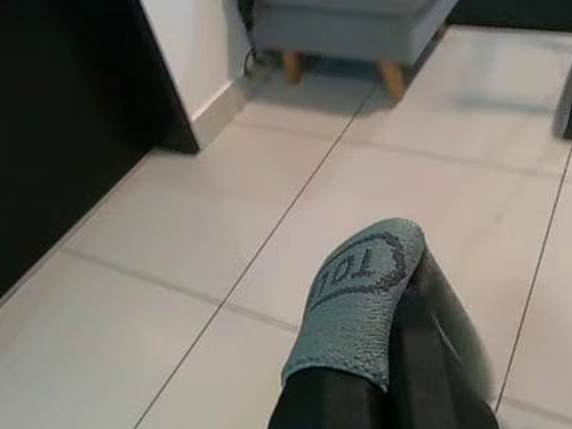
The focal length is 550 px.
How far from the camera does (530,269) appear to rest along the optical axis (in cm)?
97.5

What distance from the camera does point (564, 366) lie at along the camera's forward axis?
840 mm

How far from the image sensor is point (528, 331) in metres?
0.891

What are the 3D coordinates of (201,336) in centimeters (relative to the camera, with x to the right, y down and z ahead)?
(-15.5, 22.7, 102.0)

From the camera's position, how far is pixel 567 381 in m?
0.824

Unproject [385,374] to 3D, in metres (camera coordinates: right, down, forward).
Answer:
(0.013, 0.021, 0.069)

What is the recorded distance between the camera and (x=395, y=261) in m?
0.088

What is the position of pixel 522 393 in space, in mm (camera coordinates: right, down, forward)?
(374, 283, 827)

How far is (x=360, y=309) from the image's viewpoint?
78 mm

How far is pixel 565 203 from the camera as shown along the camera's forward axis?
1.070 m

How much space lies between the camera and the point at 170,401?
0.940 m

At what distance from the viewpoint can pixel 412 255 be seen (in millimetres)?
91
